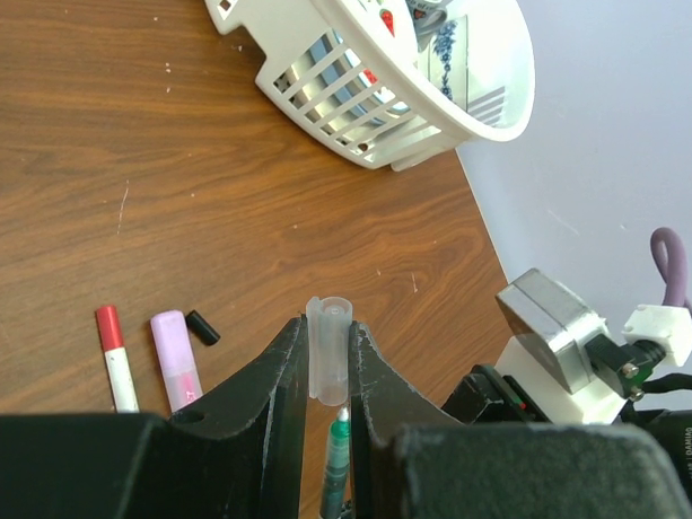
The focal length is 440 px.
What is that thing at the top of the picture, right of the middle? A white slotted basket
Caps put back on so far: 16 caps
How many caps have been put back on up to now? So far, 16 caps have been put back on.
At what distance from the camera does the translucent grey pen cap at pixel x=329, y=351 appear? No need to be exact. about 150 mm
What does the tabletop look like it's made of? It looks like brown wood with a visible grain.
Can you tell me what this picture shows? A dark gripper holds a clear plastic cap above a wooden table with a few pens or markers on it, near a white basket and some robot hardware.
